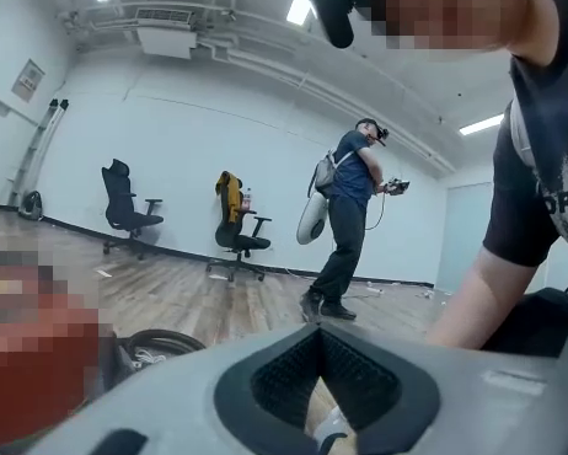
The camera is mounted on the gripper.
Camera-to-point (154, 171) range? Measure in m. Roughly is fine.
2.3 m from the camera.

What's the camera depth reading for point (234, 81)? Measure in m. Roughly is fine.
I'd say 2.6 m.

What's the camera's distance to point (322, 399)? Measure in m. Roughly is fine.
It's about 0.5 m away.

